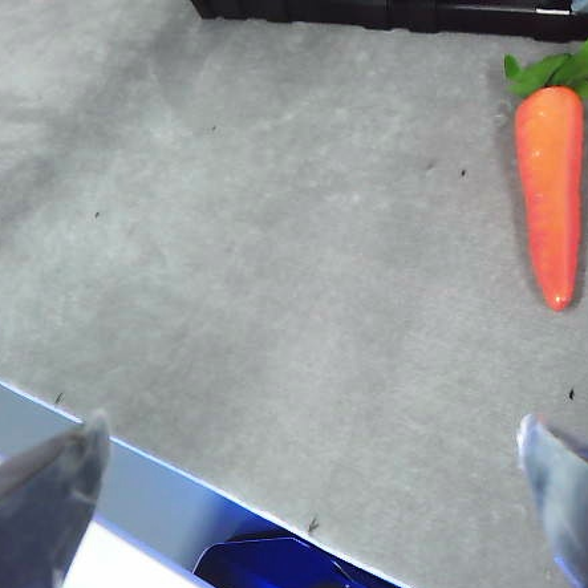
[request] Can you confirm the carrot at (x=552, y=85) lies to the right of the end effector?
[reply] yes
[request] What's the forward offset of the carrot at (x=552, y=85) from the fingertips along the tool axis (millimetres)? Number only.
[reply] 288
